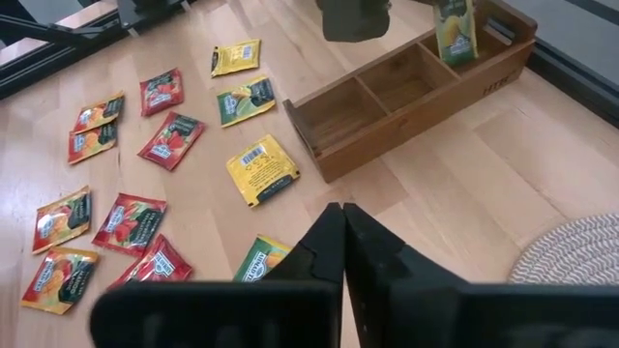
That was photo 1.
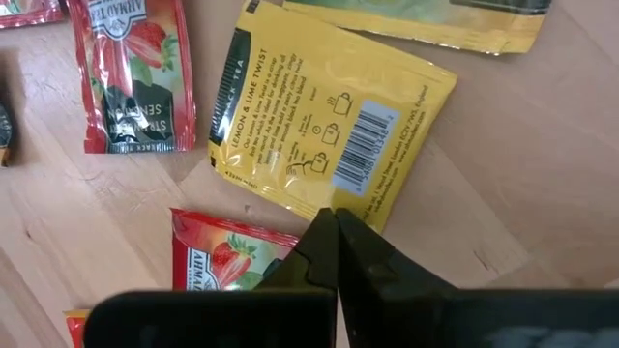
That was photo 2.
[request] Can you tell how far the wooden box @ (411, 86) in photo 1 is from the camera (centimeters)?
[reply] 36.0
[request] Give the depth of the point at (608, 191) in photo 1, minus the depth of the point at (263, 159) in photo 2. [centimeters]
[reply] 14.7
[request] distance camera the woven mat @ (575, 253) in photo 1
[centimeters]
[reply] 24.3
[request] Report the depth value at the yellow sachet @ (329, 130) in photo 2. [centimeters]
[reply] 10.7
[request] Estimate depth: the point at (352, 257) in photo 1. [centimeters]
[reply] 8.2
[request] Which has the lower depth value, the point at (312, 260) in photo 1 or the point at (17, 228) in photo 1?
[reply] point at (312, 260) in photo 1
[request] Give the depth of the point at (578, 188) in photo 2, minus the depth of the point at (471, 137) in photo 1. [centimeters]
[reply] -23.1
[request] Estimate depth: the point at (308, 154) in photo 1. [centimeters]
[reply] 35.7
